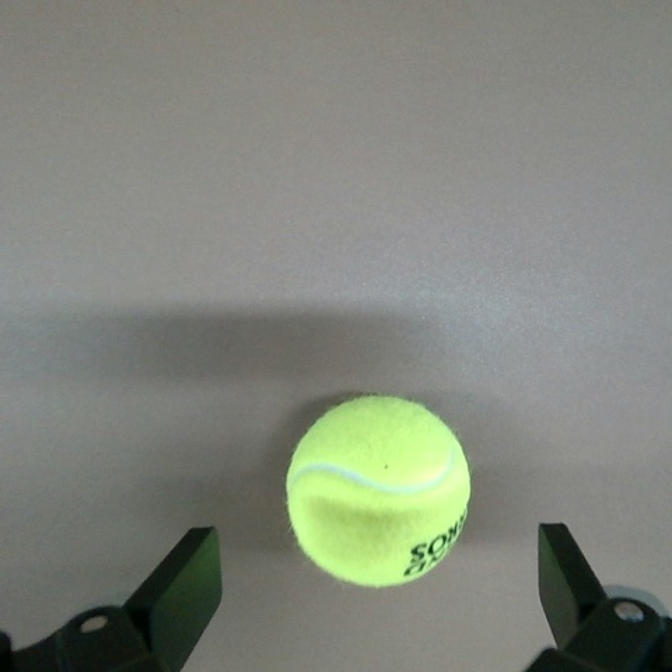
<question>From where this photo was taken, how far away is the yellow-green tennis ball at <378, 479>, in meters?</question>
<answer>Roughly 0.161 m.</answer>
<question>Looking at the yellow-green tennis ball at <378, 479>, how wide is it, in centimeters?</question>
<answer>Close to 5.8 cm.</answer>
